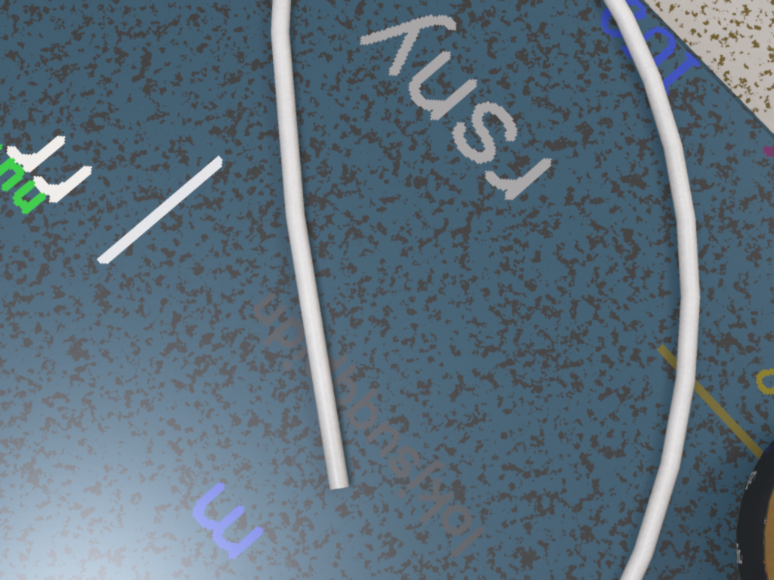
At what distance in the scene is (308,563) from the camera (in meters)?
0.352

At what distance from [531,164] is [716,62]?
101.4cm

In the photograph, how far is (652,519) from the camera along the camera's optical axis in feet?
1.145

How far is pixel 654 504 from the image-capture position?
1.148 feet

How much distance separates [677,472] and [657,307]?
0.045 m

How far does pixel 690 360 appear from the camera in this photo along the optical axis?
1.167 ft

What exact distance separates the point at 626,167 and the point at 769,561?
114 millimetres

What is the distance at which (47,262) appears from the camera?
1.197ft

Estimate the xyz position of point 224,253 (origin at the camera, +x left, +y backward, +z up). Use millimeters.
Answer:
(44, -365, 10)

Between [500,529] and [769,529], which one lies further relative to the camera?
[500,529]

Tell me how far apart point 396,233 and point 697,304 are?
0.274ft

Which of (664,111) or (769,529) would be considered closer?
(769,529)

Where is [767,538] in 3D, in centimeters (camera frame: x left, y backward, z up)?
(-9.2, -32.2, -6.0)

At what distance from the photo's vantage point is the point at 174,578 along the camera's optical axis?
1.152 ft

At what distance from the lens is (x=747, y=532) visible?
1.108 feet

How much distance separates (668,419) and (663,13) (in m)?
1.044

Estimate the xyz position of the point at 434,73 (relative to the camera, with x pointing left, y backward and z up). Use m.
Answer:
(-0.013, -0.374, 0.061)

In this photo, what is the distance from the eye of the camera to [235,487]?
1.165 feet

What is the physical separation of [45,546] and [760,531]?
184 millimetres

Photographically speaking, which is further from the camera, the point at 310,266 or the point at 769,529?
the point at 310,266

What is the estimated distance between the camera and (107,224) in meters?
0.367
